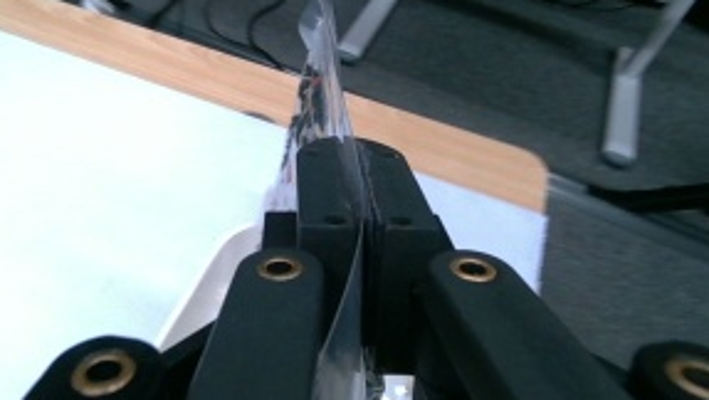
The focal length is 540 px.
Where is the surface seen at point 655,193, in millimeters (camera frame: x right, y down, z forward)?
(644, -16, 1228)

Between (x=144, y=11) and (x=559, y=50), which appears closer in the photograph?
(x=144, y=11)

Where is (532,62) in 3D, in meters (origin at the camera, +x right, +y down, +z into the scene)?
(0.499, -0.391, 1.557)

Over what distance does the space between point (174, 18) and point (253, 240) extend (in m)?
1.313

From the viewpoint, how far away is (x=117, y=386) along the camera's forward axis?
5.6 cm

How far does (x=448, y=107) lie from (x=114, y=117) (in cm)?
108.8

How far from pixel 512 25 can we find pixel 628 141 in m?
0.509

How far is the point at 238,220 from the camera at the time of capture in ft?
1.248

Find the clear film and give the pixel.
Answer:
(319, 97)

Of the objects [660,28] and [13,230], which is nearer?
[13,230]

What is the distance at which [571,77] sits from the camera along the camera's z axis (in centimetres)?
154.4

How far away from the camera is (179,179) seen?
1.283 ft

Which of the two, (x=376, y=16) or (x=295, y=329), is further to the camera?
(x=376, y=16)

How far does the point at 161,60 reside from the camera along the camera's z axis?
48.4 centimetres

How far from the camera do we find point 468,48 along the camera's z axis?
1.554 meters

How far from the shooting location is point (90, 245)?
1.144 ft

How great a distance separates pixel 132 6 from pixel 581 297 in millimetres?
1346

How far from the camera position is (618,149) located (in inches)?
53.24
